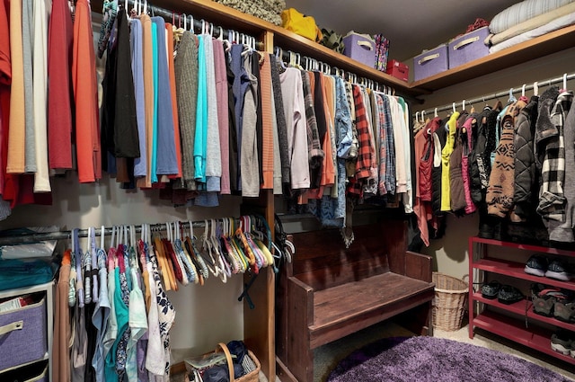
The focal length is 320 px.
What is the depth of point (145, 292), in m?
1.348
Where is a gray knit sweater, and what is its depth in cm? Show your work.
Pixel: (187, 102)
Endpoints: (185, 32), (189, 189)
Size in the image = sqrt((189 - 185)**2 + (189 - 32)**2) = 157 px
Actual size ~ 66.9 cm
Distance = focal length * actual size / size in the image = 320 * 66.9 / 157 = 136.4 cm
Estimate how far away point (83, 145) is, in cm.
117.9
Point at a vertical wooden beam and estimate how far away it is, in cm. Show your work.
Pixel: (261, 296)
Endpoints: (261, 190), (269, 380)
Size in the image = sqrt((269 - 261)**2 + (380 - 190)**2) = 190 px
Actual size ~ 109.1 cm
Distance = focal length * actual size / size in the image = 320 * 109.1 / 190 = 183.7 cm
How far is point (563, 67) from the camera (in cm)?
207.6
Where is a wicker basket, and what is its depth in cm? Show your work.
Pixel: (448, 301)
Endpoints: (448, 331), (449, 276)
Size in the image = sqrt((449 - 448)**2 + (331 - 276)**2) = 55 px
Actual size ~ 39.7 cm
Distance = focal length * actual size / size in the image = 320 * 39.7 / 55 = 231.0 cm
